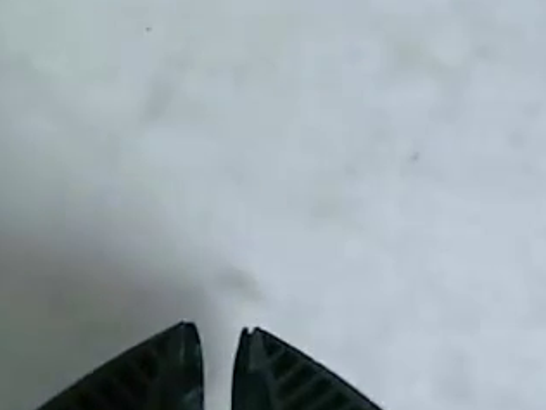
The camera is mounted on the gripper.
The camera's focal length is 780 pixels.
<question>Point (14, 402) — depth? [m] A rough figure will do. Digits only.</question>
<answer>0.14</answer>
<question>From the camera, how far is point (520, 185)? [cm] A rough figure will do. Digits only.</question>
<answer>16</answer>
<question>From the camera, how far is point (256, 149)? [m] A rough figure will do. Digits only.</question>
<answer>0.15</answer>
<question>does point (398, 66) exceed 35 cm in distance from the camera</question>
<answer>No.</answer>
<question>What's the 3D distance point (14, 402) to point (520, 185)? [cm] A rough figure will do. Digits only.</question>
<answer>11</answer>
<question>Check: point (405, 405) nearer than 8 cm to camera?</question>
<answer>No.</answer>
